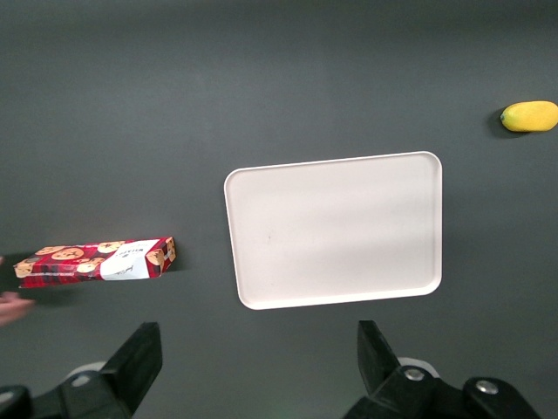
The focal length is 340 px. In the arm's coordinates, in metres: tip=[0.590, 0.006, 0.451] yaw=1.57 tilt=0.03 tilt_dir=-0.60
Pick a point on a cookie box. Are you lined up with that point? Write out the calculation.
Cookie box: pixel (128, 259)
Spot straight below the gripper: (277, 196)
Gap right in the image ≈ -0.240 m
Gap up in the image ≈ -0.090 m
Image right, in the arm's axes = (cos(yaw), sin(yaw)) = (cos(1.57), sin(1.57)) = (0.001, 1.000)
Image up, in the arm's axes = (-sin(yaw), cos(yaw)) = (-1.000, 0.001)
Move = gap right × image right + gap up × image up = -0.240 × (0.001, 1.000) + (-0.090) × (-1.000, 0.001) = (0.090, -0.240) m
New position = tip + move = (0.590, 0.006) + (0.090, -0.240) = (0.680, -0.234) m
Distance to move = √(0.090² + (-0.240)²) = 0.256 m
Lined up (within 0.02 m)? 0.256 ≥ 0.02, so no
